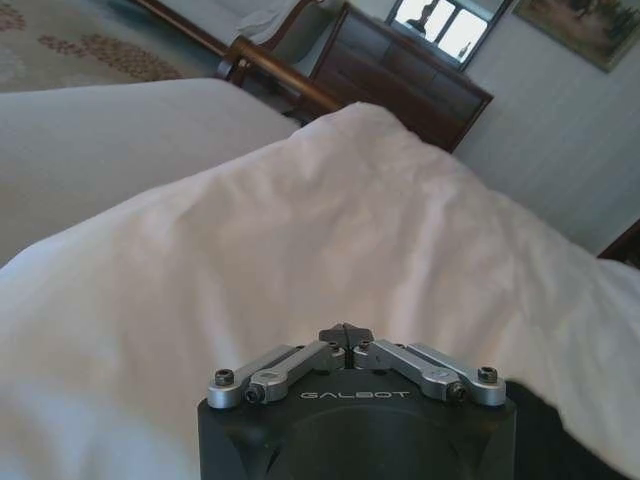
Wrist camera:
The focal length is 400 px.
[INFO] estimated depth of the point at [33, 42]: 72.4 inches
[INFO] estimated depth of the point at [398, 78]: 103.4 inches
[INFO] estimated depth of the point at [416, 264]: 20.8 inches
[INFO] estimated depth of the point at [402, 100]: 105.3 inches
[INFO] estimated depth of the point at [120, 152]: 28.0 inches
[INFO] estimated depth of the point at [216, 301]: 10.7 inches
